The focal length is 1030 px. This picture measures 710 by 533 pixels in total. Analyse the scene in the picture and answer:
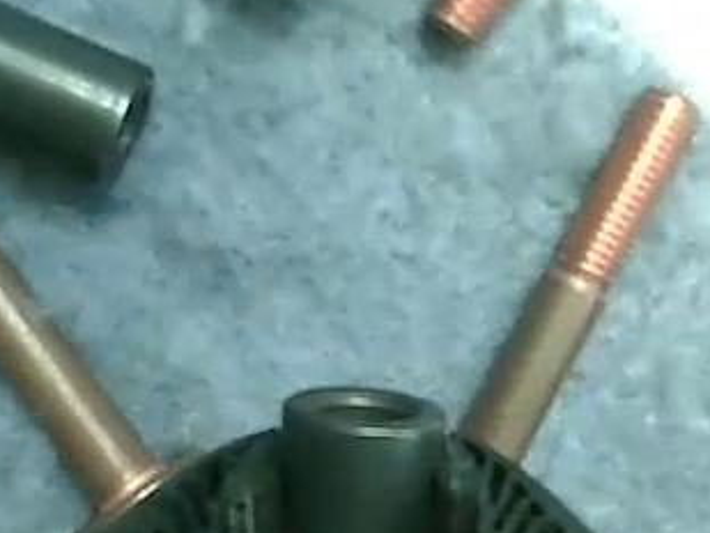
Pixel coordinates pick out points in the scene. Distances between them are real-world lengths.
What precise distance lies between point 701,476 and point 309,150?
0.07m

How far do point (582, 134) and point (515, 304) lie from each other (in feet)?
0.08

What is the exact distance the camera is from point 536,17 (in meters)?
0.14

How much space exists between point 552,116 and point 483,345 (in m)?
0.03

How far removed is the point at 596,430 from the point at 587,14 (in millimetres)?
59

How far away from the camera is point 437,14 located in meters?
0.14

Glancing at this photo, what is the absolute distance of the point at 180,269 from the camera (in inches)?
5.70

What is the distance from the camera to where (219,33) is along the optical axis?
14.1cm

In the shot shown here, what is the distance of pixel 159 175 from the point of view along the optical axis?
14.3 cm

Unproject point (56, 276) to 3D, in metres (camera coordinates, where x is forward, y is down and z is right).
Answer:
(0.145, 0.001, -0.041)

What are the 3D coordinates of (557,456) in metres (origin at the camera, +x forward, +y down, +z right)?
(0.149, 0.028, 0.029)

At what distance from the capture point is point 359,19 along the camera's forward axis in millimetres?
141

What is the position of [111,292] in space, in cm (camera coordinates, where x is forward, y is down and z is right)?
(14.5, 0.4, -3.4)

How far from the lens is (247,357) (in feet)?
0.48

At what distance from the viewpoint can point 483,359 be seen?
0.482 ft

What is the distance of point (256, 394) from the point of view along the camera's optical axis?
0.483ft
